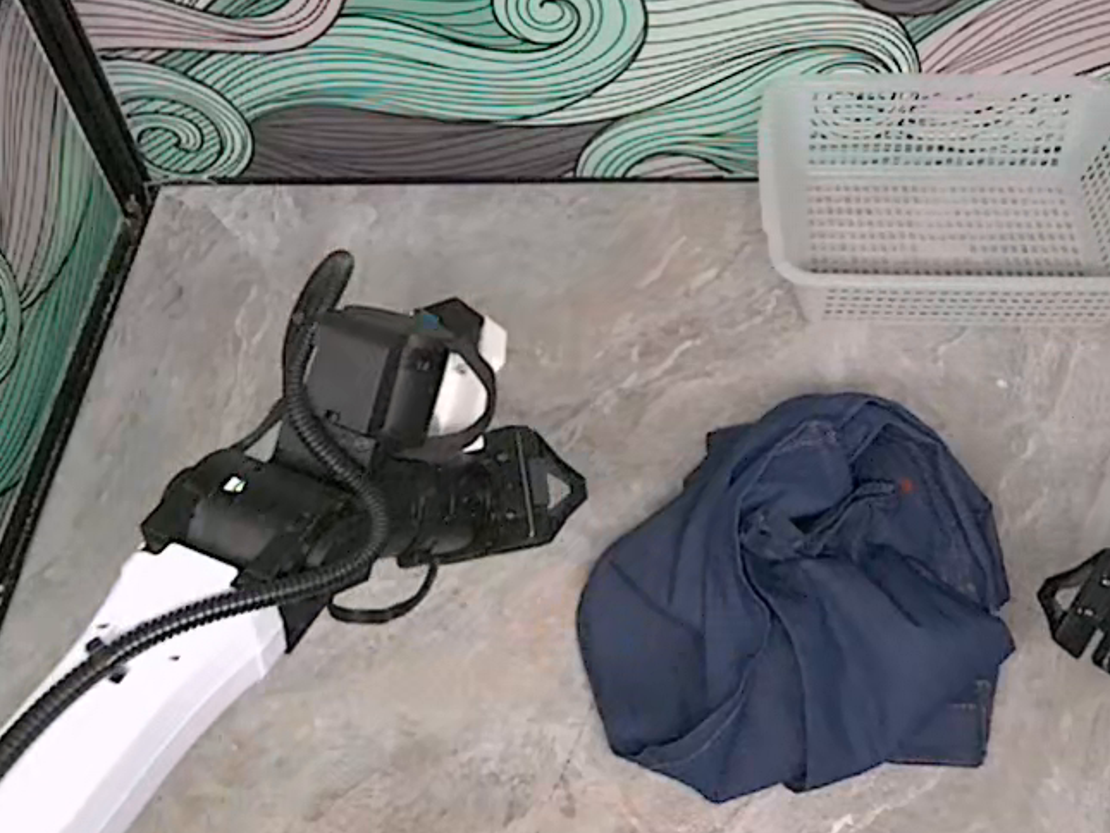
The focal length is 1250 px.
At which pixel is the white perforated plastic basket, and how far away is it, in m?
(890, 197), 1.239 m
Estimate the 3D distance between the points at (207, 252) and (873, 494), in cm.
67.7
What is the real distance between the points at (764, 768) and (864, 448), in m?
0.227
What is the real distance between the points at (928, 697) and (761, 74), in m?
0.610
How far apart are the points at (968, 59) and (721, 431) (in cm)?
44.3
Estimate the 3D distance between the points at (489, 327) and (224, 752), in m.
0.388
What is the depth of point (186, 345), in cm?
112.3
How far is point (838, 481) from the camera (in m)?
0.904
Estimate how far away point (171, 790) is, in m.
0.866
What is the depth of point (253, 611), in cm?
50.7
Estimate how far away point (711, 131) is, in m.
1.245
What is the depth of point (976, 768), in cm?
86.5
